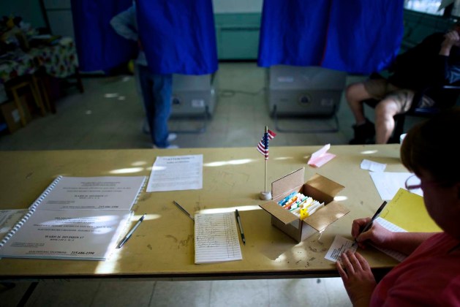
The distance from the camera to the metal ballot box located at <304, 93> is ten feet.
The range from the camera to the white paper slip located at <176, 173> is five feet.
The scene depth at point <329, 90> is ten feet.
Point <8, 167> and the white paper slip located at <176, 173> sit about two feet from each other.
